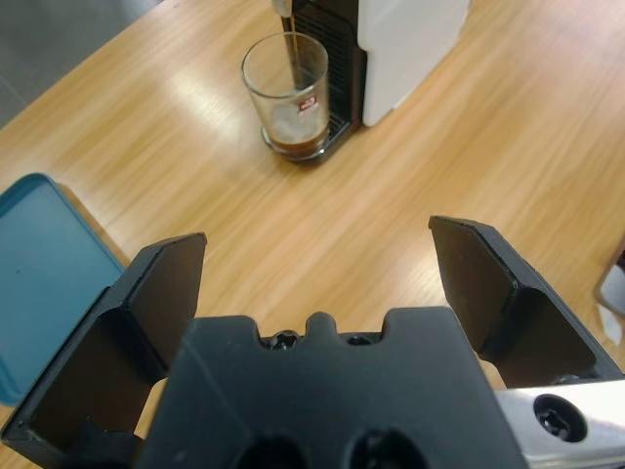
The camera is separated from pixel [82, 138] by 0.370 meters.
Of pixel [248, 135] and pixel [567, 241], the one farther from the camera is pixel [248, 135].
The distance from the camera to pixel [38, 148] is 0.372 meters.
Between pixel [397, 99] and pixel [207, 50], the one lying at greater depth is pixel [207, 50].
